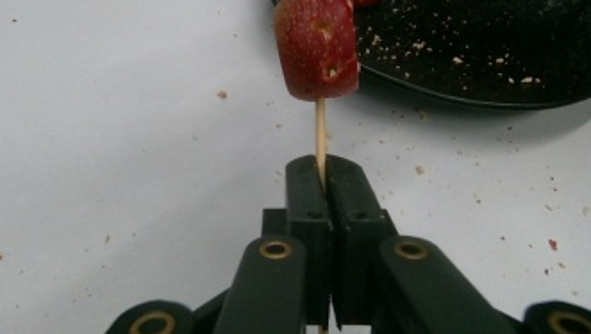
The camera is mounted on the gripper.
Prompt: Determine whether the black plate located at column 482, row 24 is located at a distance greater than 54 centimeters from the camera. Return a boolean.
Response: False

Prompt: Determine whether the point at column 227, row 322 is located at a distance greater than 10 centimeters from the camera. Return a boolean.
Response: False

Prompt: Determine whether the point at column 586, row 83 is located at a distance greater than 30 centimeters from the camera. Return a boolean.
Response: False

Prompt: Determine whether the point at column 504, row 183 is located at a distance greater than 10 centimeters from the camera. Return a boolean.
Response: True

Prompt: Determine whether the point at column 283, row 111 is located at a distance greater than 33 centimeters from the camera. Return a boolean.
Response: False

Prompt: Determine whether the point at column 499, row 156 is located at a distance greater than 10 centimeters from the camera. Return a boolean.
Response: True

